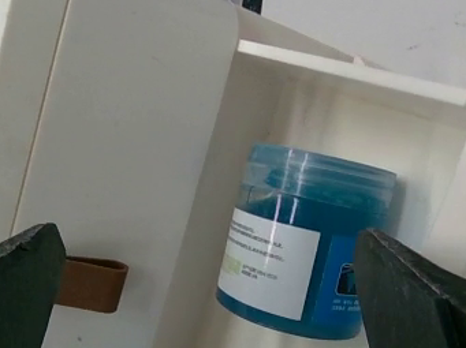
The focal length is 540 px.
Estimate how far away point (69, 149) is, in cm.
20.9
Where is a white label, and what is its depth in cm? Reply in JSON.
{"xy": [269, 255], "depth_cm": 20.5}
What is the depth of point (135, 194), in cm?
22.8
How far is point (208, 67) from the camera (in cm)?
23.4
